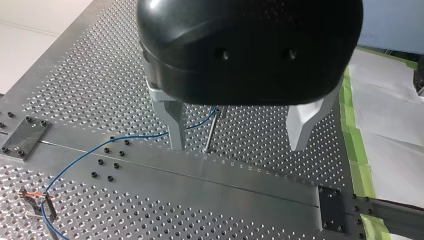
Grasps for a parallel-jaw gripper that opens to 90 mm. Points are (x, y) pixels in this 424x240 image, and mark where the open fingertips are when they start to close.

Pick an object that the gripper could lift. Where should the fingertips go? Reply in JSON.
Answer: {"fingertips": [[10, 196], [65, 218]]}

